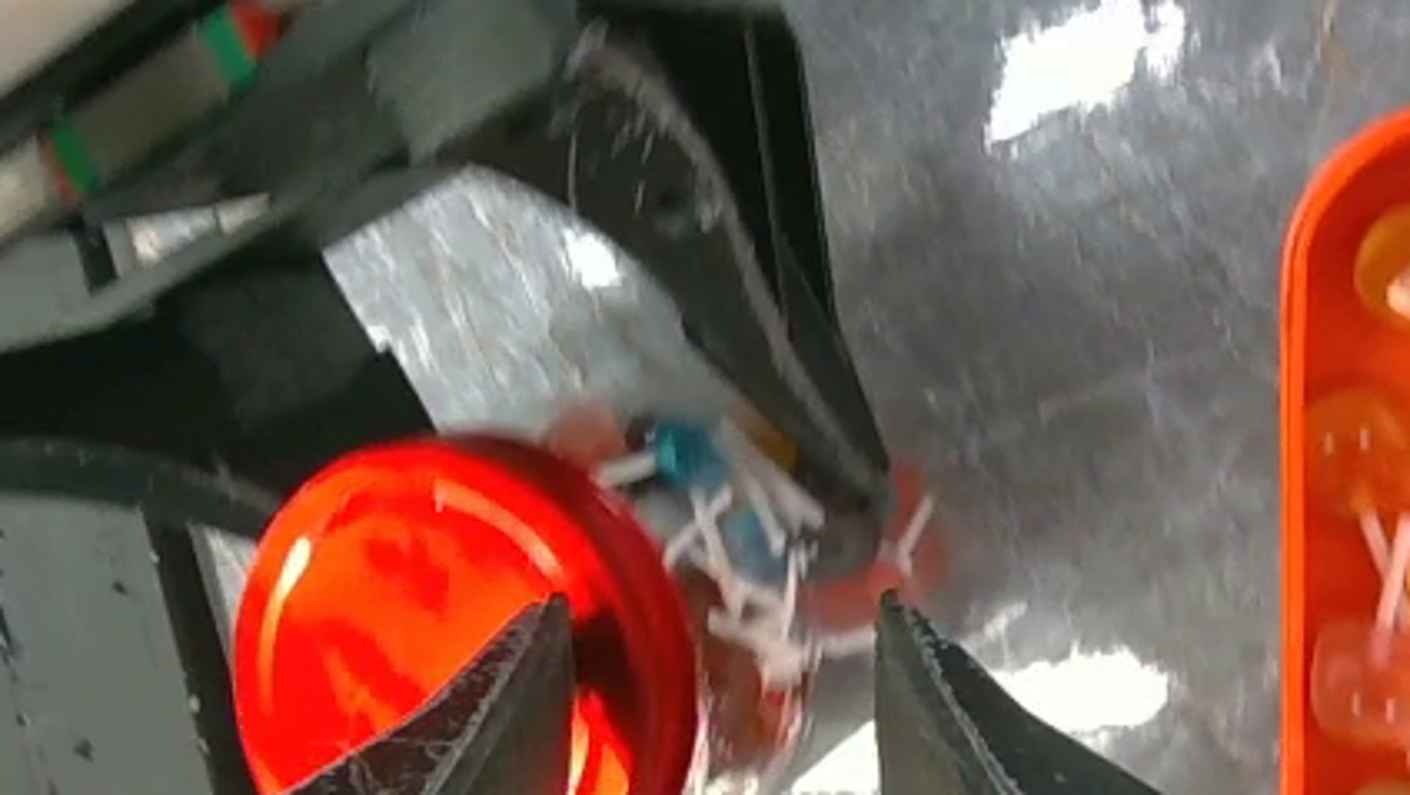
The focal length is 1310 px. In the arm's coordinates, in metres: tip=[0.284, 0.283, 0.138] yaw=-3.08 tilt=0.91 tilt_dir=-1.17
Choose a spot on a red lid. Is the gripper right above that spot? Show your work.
Red lid: pixel (404, 557)
Where the gripper would land: (973, 545)
Gap right in the picture ~ -0.042 m
Gap up in the picture ~ 0.009 m
Picture right, in the arm's axes = (cos(yaw), sin(yaw)) = (cos(-3.08), sin(-3.08)) = (-0.998, -0.062)
Picture up, in the arm's axes = (-sin(yaw), cos(yaw)) = (0.062, -0.998)
Move = gap right * picture right + gap up * picture up = -0.042 * (-0.998, -0.062) + 0.009 * (0.062, -0.998) = (0.042, -0.006) m
Goal = tip + move = (0.284, 0.283) + (0.042, -0.006) = (0.326, 0.277) m
Length of the move = sqrt(0.042**2 + (-0.006)**2) = 0.042 m
Lined up (within 0.02 m)? 0.042 >= 0.02, so no
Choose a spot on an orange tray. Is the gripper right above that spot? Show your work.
Orange tray: pixel (1335, 350)
Where the gripper would land: (973, 545)
Gap right in the picture ~ 0.067 m
Gap up in the picture ~ 0.037 m
Picture right, in the arm's axes = (cos(yaw), sin(yaw)) = (cos(-3.08), sin(-3.08)) = (-0.998, -0.062)
Picture up, in the arm's axes = (-sin(yaw), cos(yaw)) = (0.062, -0.998)
Move = gap right * picture right + gap up * picture up = 0.067 * (-0.998, -0.062) + 0.037 * (0.062, -0.998) = (-0.065, -0.041) m
Goal = tip + move = (0.284, 0.283) + (-0.065, -0.041) = (0.219, 0.242) m
Length of the move = sqrt((-0.065)**2 + (-0.041)**2) = 0.077 m
Lined up (within 0.02 m)? 0.077 >= 0.02, so no
